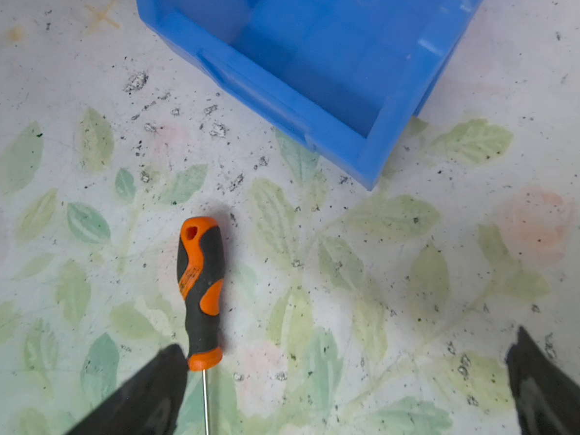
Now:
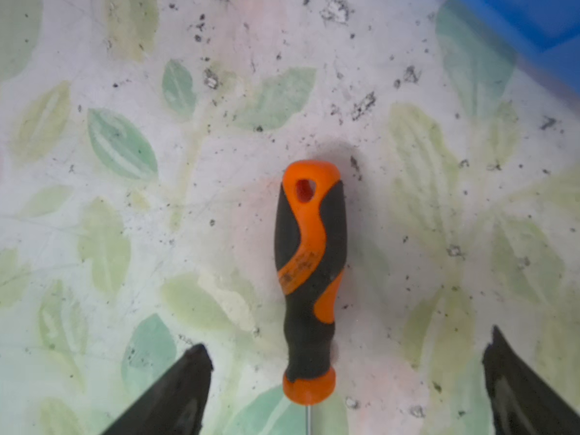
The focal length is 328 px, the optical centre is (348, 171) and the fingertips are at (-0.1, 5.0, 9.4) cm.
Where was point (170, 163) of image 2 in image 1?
[118, 230]
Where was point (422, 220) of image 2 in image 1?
[275, 247]
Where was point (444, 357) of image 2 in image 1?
[295, 335]
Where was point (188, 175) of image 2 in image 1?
[129, 236]
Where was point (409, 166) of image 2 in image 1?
[265, 214]
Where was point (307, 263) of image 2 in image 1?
[192, 274]
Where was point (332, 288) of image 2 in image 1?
[212, 290]
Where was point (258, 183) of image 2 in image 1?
[174, 237]
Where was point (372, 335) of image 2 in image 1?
[248, 326]
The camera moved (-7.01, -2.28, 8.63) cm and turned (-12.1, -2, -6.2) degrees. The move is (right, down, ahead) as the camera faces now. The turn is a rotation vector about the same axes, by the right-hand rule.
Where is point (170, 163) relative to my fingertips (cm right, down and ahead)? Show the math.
Match in image 1: (118, 230)
Lens distortion: small
Corrected for the turn = (118, 230) rotated by (12.1, 2, 6.2) degrees = (135, 136)
Shift in x = 135 - 170 = -35 px
Pixels from centre = 135 - 348 = -213 px
Depth = (focal length × move right - pixels from centre × move ahead) / shift = (328 × (-7.01) - (-213) × 8.63) / (-35) = (-2299.28 - (-1838.19)) / (-35) = -461.09 / (-35) = 13.2 cm
Right of the camera = (x - centre x) × depth / focal length = (170 - 348) × 13.2 / 328 = -7.2 cm
Down from the camera = (y - centre y) × depth / focal length = (163 - 171) × 13.2 / 328 = -0.3 cm
Offset = (right, down, depth) - fingertips = (-7.2, -0.3, 13.2) - (-0.1, 5.0, 9.4) = (-7.1, -5.3, 3.8) cm
If I closed now, would that point be between the fingertips? no
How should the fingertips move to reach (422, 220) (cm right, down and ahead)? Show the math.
Match in image 1: (275, 247)
Lens distortion: small
Corrected for the turn = (275, 247) rotated by (12.1, 2, 6.2) degrees = (285, 169)
Shift in x = 285 - 422 = -137 px
Pixels from centre = 285 - 348 = -63 px
Depth = (focal length × move right - pixels from centre × move ahead) / shift = (328 × (-7.01) - (-63) × 8.63) / (-137) = (-2299.28 - (-543.69)) / (-137) = -1755.59 / (-137) = 12.8 cm
Right of the camera = (x - centre x) × depth / focal length = (422 - 348) × 12.8 / 328 = 2.9 cm
Down from the camera = (y - centre y) × depth / focal length = (220 - 171) × 12.8 / 328 = 1.9 cm
Offset = (right, down, depth) - fingertips = (2.9, 1.9, 12.8) - (-0.1, 5.0, 9.4) = (3.0, -3.1, 3.4) cm
If I closed now, would that point be between the fingertips? no
